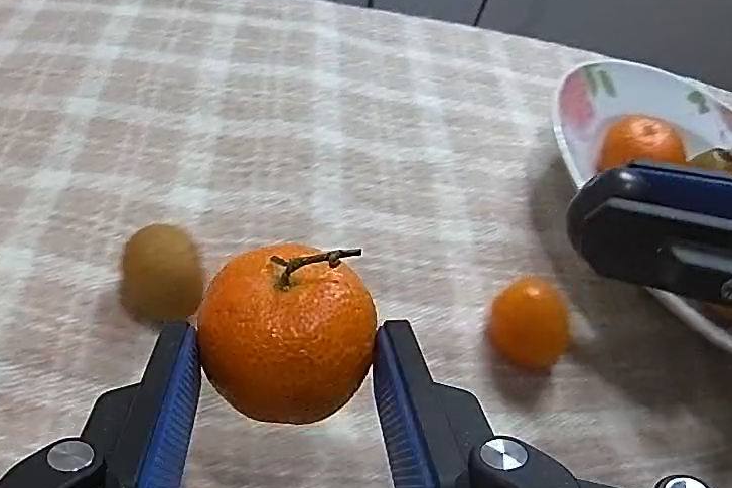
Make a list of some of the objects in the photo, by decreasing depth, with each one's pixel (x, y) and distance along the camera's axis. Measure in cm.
- large orange fruit: [529, 325], 17.2 cm
- brown round fruit: [162, 278], 16.3 cm
- large orange fruit: [287, 331], 10.7 cm

